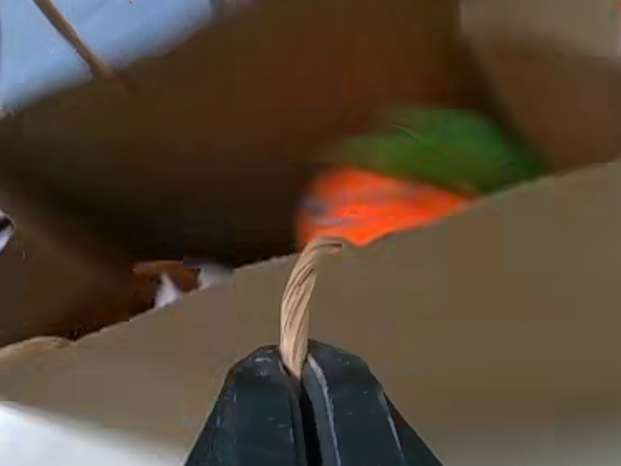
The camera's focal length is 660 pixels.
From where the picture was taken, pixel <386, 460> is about 66 mm away.
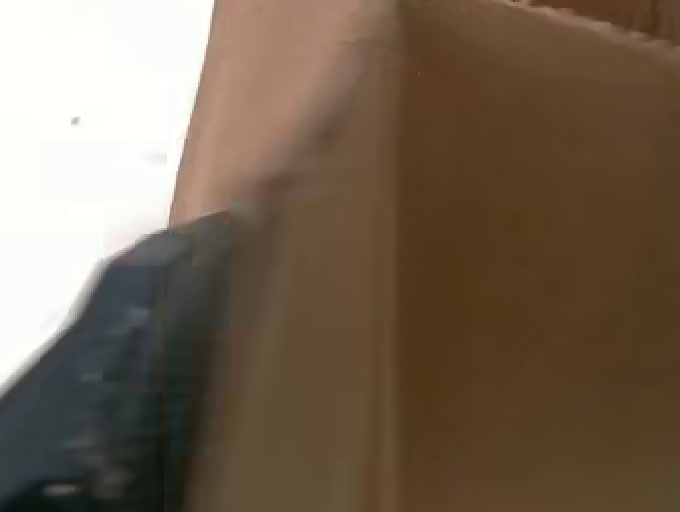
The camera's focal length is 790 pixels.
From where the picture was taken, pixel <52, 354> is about 73 mm away.
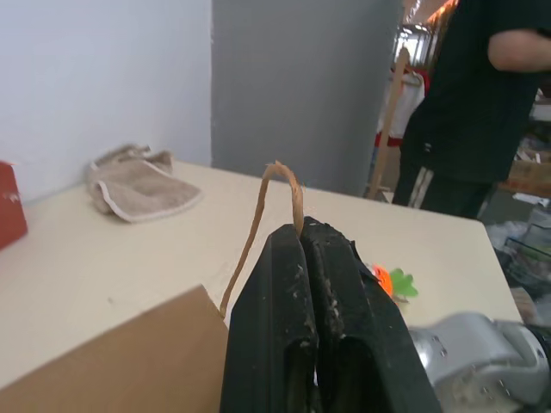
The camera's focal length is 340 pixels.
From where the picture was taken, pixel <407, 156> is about 949 mm away.
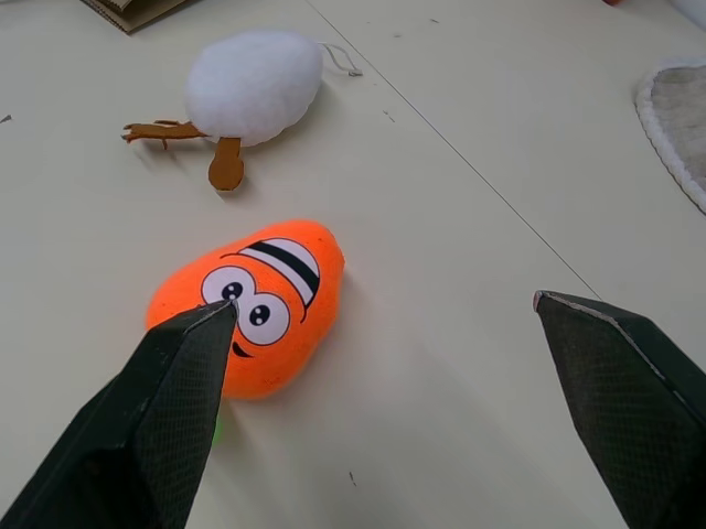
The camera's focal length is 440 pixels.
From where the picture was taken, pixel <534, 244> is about 282 mm away.
